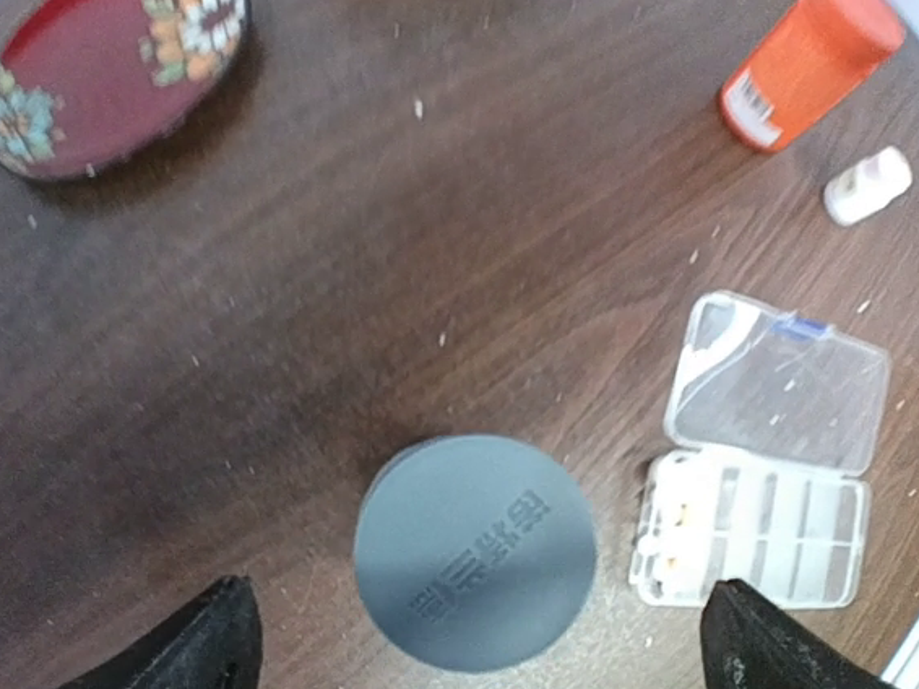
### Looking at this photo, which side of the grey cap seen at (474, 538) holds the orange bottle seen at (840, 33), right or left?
Right.

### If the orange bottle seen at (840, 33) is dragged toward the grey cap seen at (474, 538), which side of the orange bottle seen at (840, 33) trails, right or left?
Right.

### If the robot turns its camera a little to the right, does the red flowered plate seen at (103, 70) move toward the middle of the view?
No.

